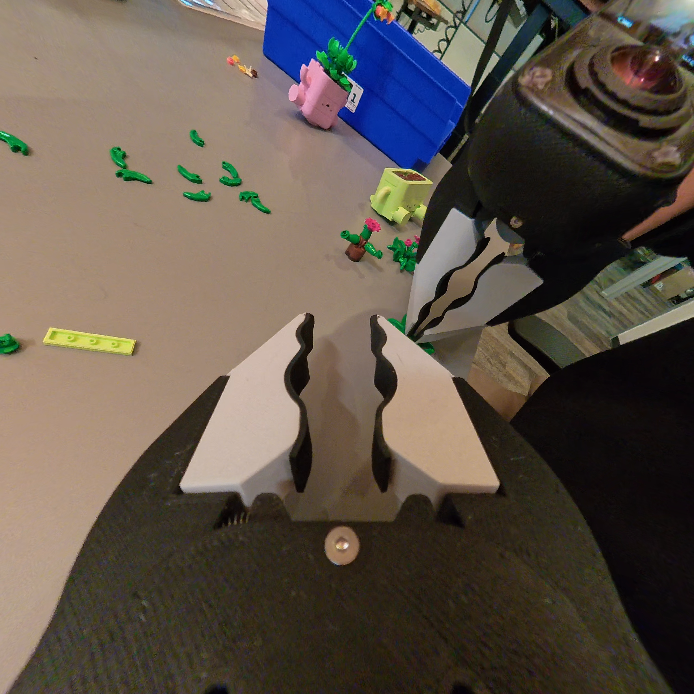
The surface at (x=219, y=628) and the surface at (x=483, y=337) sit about 174.0 centimeters from each other.
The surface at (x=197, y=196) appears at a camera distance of 21.3 centimeters.
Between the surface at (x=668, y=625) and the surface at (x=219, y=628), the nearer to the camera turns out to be the surface at (x=219, y=628).
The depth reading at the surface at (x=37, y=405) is 11.8 centimeters.
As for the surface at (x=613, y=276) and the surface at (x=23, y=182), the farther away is the surface at (x=613, y=276).
